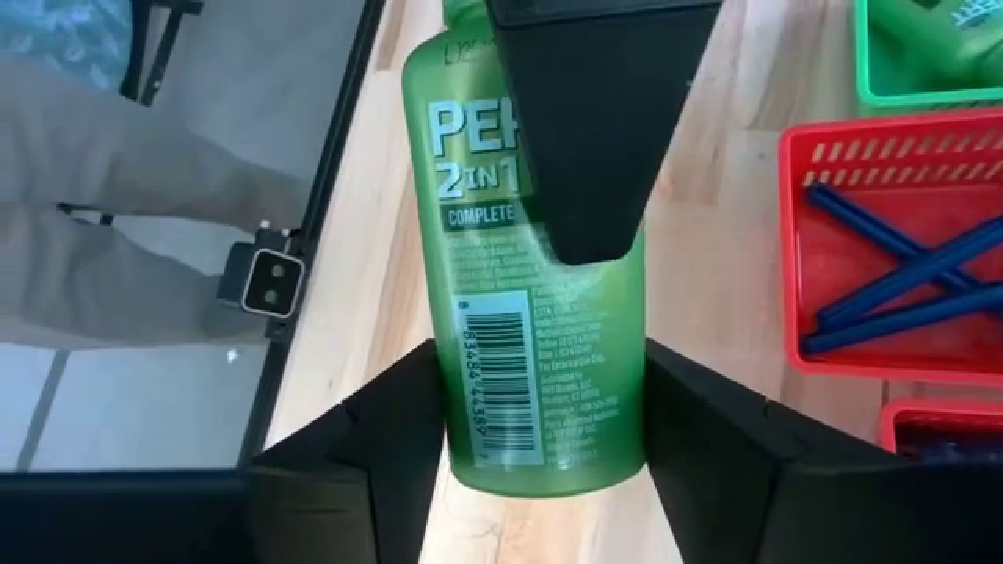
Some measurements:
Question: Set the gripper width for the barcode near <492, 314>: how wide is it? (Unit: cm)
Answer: 1.3 centimetres

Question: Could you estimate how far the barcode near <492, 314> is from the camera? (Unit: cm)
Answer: 8.7 centimetres

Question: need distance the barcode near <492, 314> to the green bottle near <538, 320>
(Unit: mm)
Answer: 8 millimetres

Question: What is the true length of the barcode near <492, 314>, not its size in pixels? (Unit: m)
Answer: 0.031 metres

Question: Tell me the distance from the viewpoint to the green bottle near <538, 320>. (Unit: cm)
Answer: 8.6 centimetres

